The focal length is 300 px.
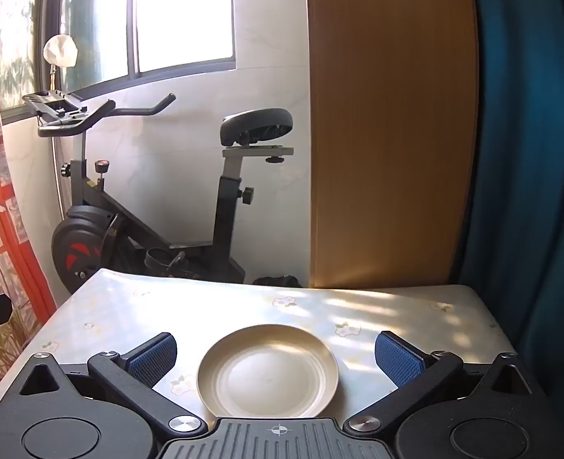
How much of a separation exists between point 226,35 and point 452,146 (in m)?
1.041

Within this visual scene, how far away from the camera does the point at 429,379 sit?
7.0 centimetres

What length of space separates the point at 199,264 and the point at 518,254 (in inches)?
36.12

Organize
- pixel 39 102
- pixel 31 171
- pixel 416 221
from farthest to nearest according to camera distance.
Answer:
pixel 31 171 > pixel 39 102 > pixel 416 221

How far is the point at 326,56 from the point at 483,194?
38.8 cm

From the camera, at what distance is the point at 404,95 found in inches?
18.26

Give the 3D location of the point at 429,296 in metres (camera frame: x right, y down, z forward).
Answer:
(0.301, 0.129, 0.563)

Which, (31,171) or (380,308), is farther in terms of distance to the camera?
(31,171)

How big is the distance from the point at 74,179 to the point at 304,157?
2.844 ft

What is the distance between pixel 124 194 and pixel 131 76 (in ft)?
1.811

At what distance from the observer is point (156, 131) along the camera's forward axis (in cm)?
113.1

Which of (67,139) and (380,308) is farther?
(67,139)

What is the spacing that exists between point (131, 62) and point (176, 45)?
224mm

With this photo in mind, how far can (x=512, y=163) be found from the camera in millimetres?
443

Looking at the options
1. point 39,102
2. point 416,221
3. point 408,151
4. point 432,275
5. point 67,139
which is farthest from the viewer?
point 67,139

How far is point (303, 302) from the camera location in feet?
1.867

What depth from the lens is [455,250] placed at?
1.894ft

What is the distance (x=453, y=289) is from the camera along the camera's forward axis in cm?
57.8

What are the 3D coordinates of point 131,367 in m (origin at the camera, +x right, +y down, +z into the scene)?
(-0.052, 0.046, 0.088)

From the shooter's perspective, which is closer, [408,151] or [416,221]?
[408,151]

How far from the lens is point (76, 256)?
1040 mm

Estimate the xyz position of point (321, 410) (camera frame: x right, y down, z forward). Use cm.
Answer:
(4.9, 21.5, 32.0)

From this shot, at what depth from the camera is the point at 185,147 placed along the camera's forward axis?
3.785 ft
